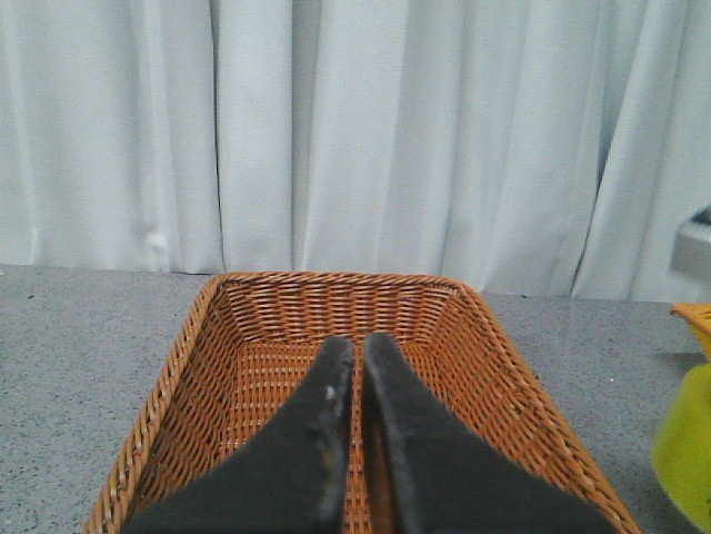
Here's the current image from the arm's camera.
Which way is the brown basket seen at x=279, y=335 from the gripper, left or right?
Left
